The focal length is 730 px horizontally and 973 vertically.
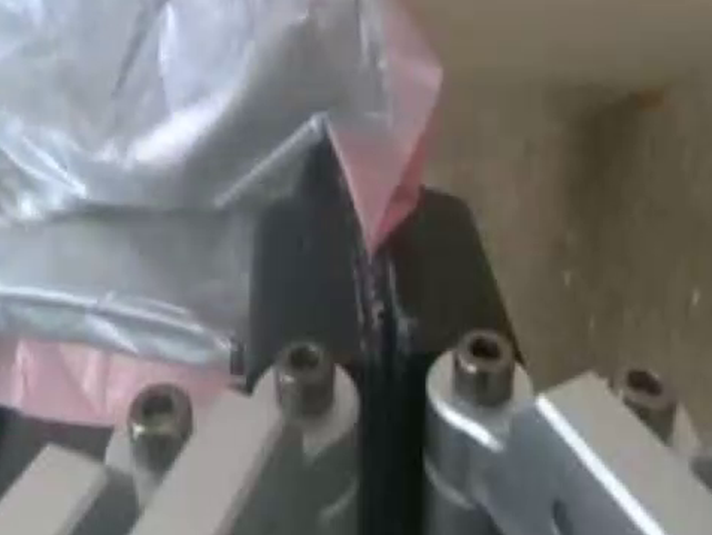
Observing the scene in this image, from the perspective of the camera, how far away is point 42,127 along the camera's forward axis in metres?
0.168

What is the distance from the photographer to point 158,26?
0.499ft

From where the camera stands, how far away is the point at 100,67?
160 mm

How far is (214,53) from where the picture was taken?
0.145 m

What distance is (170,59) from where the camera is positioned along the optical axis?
0.152m

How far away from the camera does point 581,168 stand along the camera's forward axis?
618mm
